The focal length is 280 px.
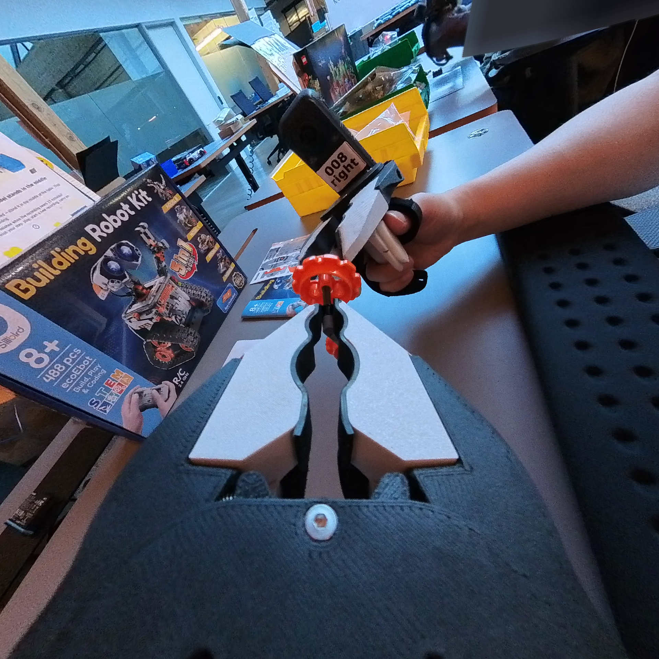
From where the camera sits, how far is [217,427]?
7.2cm

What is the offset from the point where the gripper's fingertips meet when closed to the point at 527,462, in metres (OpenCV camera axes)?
(0.133, 0.103, 0.032)

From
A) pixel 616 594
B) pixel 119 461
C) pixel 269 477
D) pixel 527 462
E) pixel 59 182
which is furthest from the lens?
pixel 59 182

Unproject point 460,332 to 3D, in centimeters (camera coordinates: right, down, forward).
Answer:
(12.9, 0.3, 27.2)

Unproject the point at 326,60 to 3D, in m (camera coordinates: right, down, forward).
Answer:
(-0.010, -0.966, 0.995)

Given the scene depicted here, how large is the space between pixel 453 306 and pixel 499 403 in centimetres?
11.5

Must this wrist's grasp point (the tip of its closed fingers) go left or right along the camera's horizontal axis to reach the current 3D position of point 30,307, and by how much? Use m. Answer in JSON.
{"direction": "left", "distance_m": 0.289}

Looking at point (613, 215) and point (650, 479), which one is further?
point (613, 215)

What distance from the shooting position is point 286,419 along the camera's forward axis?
74 millimetres

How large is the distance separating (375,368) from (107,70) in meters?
6.336

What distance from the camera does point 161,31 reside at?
4819 mm

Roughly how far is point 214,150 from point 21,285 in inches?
106.62

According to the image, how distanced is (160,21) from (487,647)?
25.467 feet

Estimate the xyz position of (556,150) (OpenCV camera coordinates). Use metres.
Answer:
(0.203, -0.160, 0.247)

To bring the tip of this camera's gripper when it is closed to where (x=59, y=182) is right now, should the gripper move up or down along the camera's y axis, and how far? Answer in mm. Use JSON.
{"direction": "up", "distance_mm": 206}

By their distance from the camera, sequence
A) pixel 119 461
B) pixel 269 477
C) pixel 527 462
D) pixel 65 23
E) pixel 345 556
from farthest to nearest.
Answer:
pixel 65 23
pixel 119 461
pixel 527 462
pixel 269 477
pixel 345 556

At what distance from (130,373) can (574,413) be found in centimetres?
43.2

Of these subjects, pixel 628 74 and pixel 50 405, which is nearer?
pixel 50 405

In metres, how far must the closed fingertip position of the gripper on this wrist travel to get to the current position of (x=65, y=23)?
6.161

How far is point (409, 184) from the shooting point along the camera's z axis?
52.5 cm

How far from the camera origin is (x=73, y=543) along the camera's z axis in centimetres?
30.1

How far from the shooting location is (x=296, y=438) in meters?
0.070

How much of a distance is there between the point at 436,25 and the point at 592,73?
442 millimetres

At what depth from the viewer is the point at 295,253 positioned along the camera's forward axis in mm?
532

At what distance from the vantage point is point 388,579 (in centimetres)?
4.3

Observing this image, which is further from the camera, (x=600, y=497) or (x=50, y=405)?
(x=50, y=405)

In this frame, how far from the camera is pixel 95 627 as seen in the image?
3.9cm
